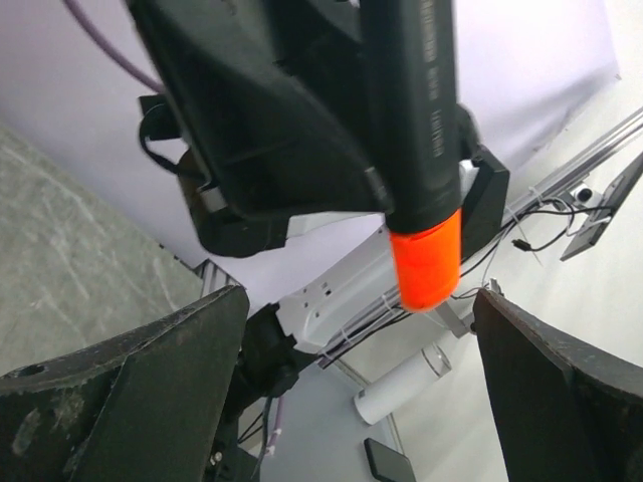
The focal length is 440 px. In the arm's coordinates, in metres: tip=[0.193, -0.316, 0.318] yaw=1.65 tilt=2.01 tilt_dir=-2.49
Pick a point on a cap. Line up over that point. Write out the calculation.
Cap: pixel (425, 259)
Going straight down, the gripper lands: below the image
Error right in the image ~ 0.001 m
Error up in the image ~ -0.018 m (measured in the arm's xy plane; from this camera angle, the point appears above the landing spot)
Image right, in the arm's axes = (cos(yaw), sin(yaw)) = (cos(1.65), sin(1.65)) = (-0.079, 0.997)
Image up, in the arm's axes = (-sin(yaw), cos(yaw)) = (-0.997, -0.079)
Move = error right * image right + error up * image up = 0.001 * (-0.079, 0.997) + (-0.018) * (-0.997, -0.079) = (0.018, 0.002) m
New position = tip + move = (0.193, -0.316) + (0.018, 0.002) = (0.211, -0.314) m
Length of the move = sqrt(0.018**2 + 0.002**2) = 0.018 m
Already lined up (within 0.02 m)? 0.018 < 0.02, so yes
